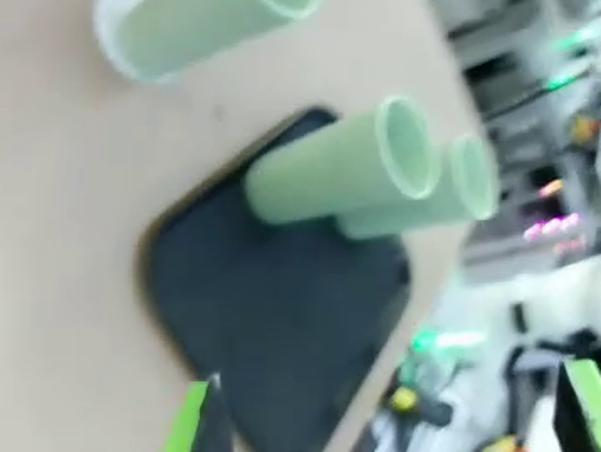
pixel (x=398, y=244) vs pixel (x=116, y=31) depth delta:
263 millimetres
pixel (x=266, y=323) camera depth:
556 millimetres
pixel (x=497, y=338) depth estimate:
993 millimetres
